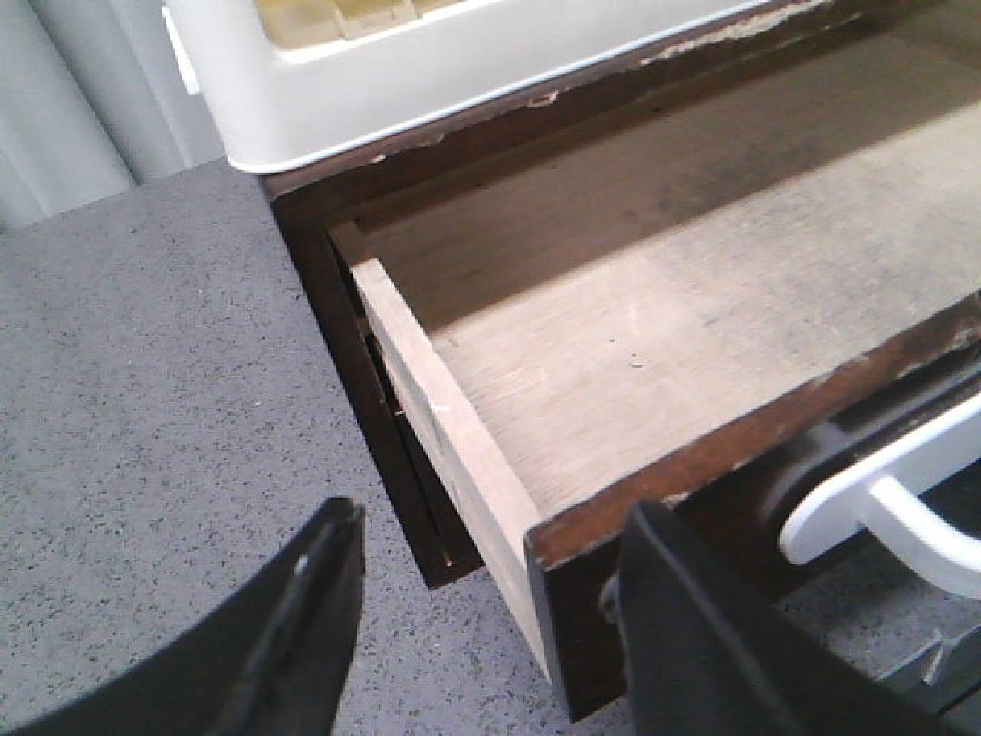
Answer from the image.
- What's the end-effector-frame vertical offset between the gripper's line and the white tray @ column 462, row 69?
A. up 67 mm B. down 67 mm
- A. up 67 mm
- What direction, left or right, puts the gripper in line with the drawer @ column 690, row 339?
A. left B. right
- B. right
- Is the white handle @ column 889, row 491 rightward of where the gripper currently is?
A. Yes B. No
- A. Yes
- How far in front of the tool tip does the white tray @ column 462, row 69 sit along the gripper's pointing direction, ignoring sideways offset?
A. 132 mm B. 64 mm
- A. 132 mm
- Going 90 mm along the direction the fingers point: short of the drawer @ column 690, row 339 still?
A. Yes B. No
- A. Yes
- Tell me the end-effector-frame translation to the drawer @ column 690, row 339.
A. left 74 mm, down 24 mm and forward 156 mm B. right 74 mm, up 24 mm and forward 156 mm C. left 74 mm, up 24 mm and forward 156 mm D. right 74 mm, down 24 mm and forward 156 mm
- D. right 74 mm, down 24 mm and forward 156 mm
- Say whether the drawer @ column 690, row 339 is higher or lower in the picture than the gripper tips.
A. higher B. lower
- A. higher
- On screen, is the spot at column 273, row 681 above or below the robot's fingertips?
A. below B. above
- A. below
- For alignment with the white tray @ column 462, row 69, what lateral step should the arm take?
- left 6 mm
